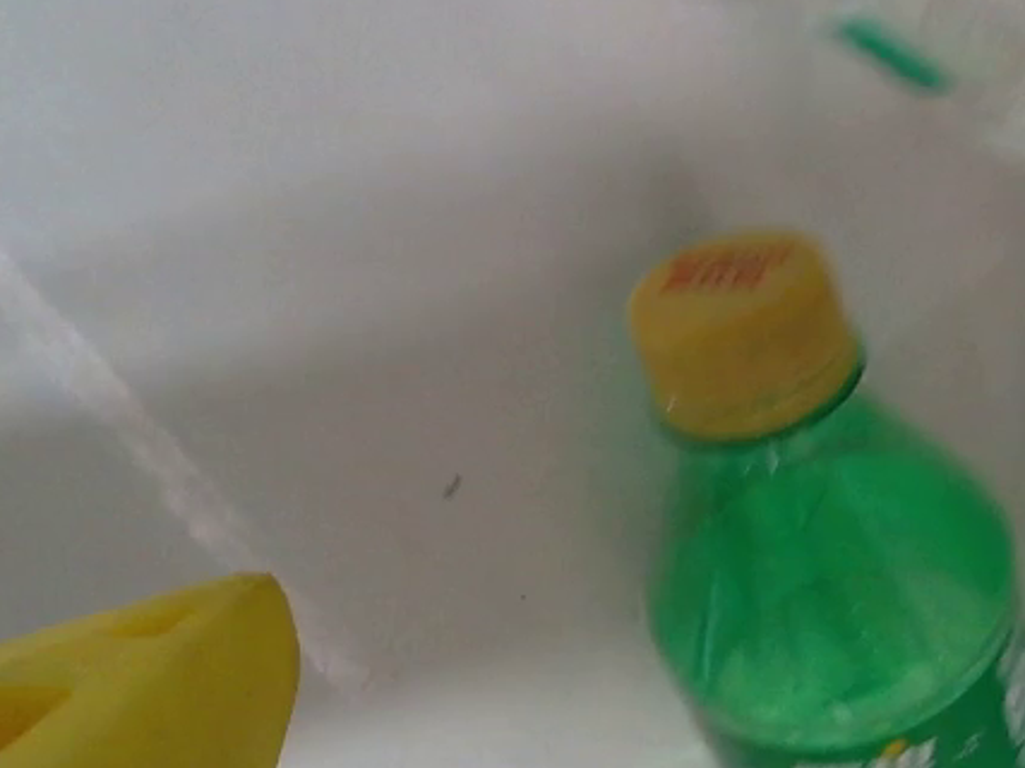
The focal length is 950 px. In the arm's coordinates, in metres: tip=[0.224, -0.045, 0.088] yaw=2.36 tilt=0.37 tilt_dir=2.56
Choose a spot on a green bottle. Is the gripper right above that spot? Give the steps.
Green bottle: pixel (838, 630)
Spot straight below the gripper: (507, 325)
Offset right in the image ~ 0.034 m
Offset up in the image ~ -0.030 m
Image right, in the arm's axes = (cos(yaw), sin(yaw)) = (cos(2.36), sin(2.36)) = (-0.710, 0.704)
Image up, in the arm's axes = (-sin(yaw), cos(yaw)) = (-0.704, -0.710)
Move = offset right * image right + offset up * image up = 0.034 * (-0.710, 0.704) + (-0.030) * (-0.704, -0.710) = (-0.003, 0.045) m
Goal = tip + move = (0.224, -0.045) + (-0.003, 0.045) = (0.221, 0.000) m
Distance to move = sqrt((-0.003)**2 + 0.045**2) = 0.045 m
Lined up (within 0.02 m)? 0.045 >= 0.02, so no
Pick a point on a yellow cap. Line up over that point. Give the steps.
Yellow cap: pixel (742, 339)
Spot straight below the gripper: (507, 325)
Offset right in the image ~ 0.023 m
Offset up in the image ~ 0.013 m
Image right, in the arm's axes = (cos(yaw), sin(yaw)) = (cos(2.36), sin(2.36)) = (-0.710, 0.704)
Image up, in the arm's axes = (-sin(yaw), cos(yaw)) = (-0.704, -0.710)
Move = offset right * image right + offset up * image up = 0.023 * (-0.710, 0.704) + 0.013 * (-0.704, -0.710) = (-0.025, 0.007) m
Goal = tip + move = (0.224, -0.045) + (-0.025, 0.007) = (0.199, -0.038) m
Distance to move = sqrt((-0.025)**2 + 0.007**2) = 0.026 m
Lined up before the move (within 0.02 m)? 0.026 >= 0.02, so no
